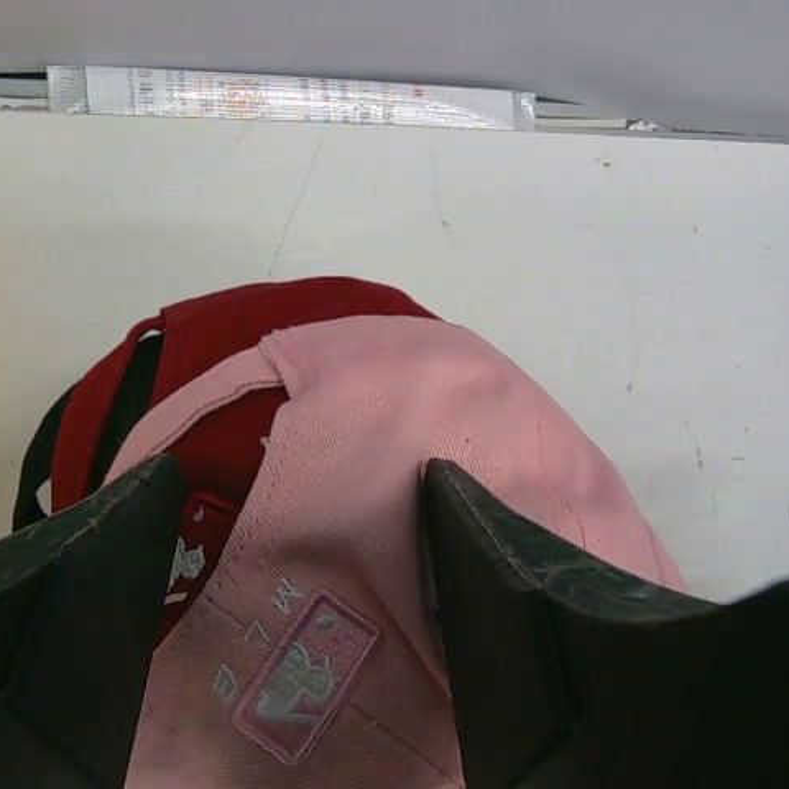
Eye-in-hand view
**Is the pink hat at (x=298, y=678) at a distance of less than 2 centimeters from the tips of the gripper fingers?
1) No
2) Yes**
1

